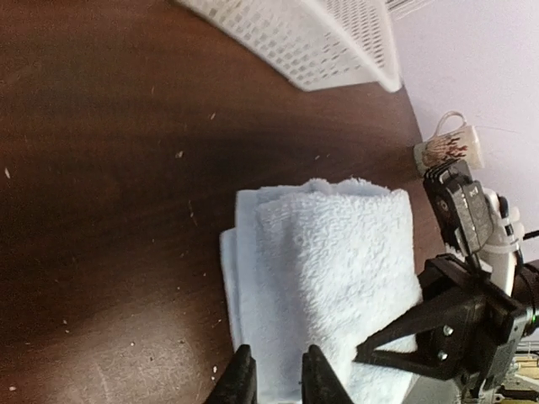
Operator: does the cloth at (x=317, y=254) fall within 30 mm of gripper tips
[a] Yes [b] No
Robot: [b]
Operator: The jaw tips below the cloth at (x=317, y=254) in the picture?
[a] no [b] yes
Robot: [b]
